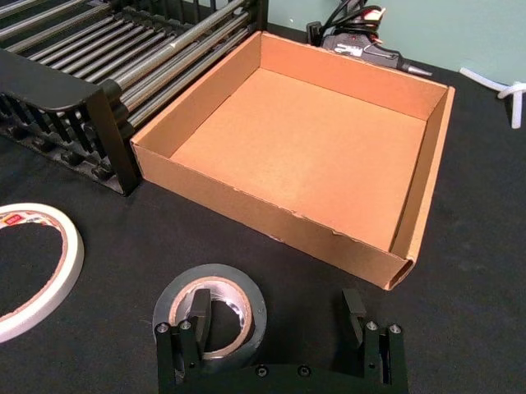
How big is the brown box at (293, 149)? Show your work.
True size ≈ 19.9 cm
Edge pixels: (164, 110), (432, 192)
Apparent size = √((432 - 164)² + (192 - 110)²) = 280 px
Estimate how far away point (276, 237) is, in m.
0.226
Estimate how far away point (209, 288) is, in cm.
18.9
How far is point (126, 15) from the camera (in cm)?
40.6
